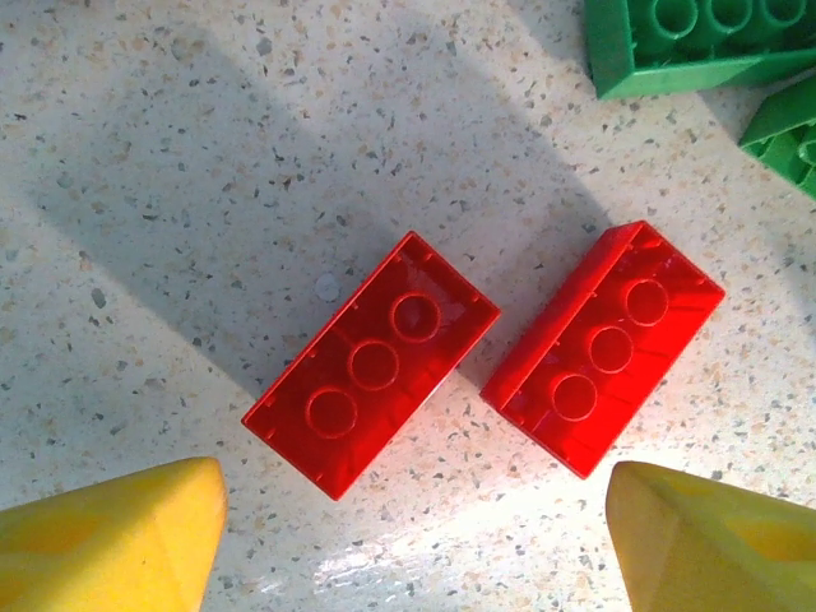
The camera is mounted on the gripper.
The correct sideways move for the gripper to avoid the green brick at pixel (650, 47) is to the left.
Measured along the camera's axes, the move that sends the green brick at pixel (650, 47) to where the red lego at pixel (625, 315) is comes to 0.4 inches to the left, 2.9 inches down and 0.1 inches back.
